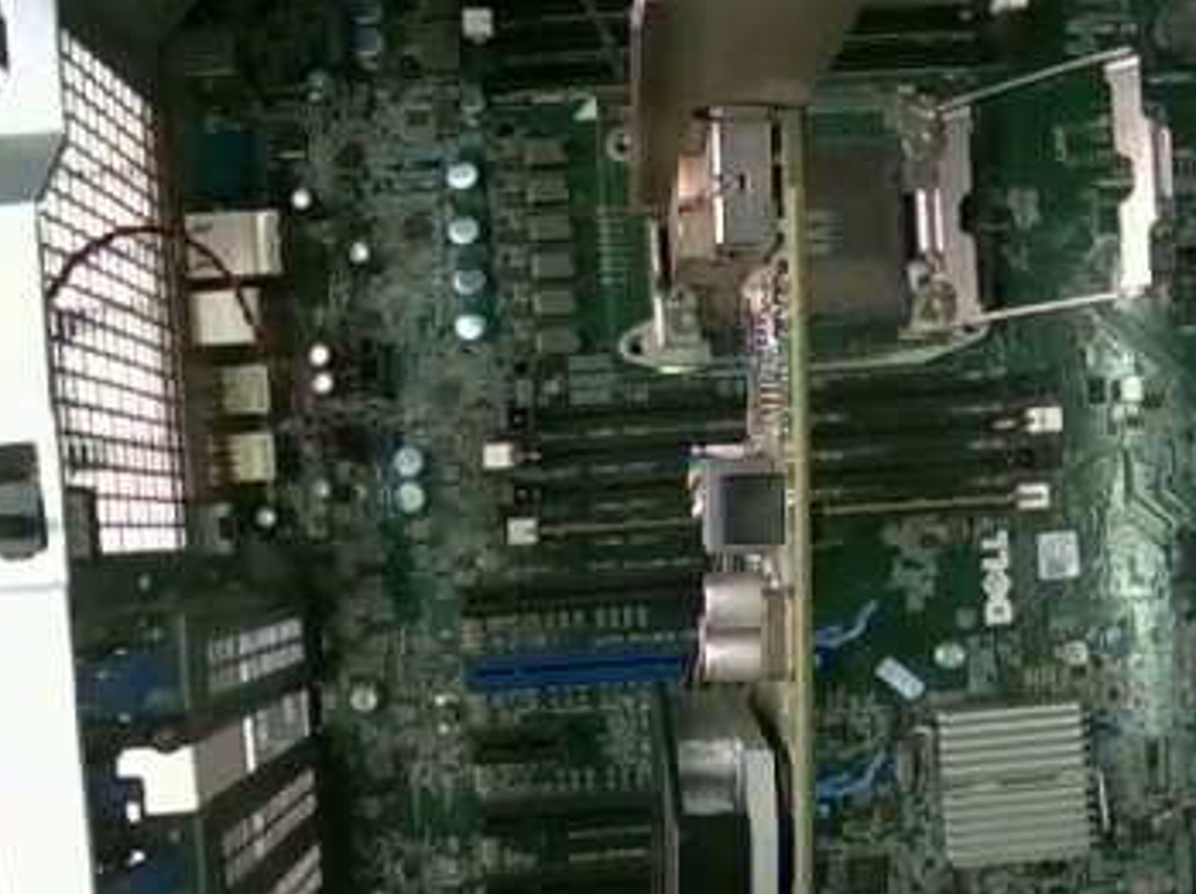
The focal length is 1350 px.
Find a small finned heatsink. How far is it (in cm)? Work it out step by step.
Location: (1012, 779)
Opposite edges: (1007, 705), (1020, 866)
Apparent size = √((1020 - 1007)² + (866 - 705)²) = 162 px
True size ≈ 4.6 cm
Distance from the camera = focal length × true size / apparent size = 1350 × 4.6 / 162 = 38.3 cm
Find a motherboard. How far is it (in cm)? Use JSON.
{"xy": [1125, 512], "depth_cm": 38.3}
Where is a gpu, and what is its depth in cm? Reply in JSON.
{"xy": [769, 751], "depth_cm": 14.5}
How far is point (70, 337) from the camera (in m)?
0.272
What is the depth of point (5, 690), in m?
0.226
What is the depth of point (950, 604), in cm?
38.2
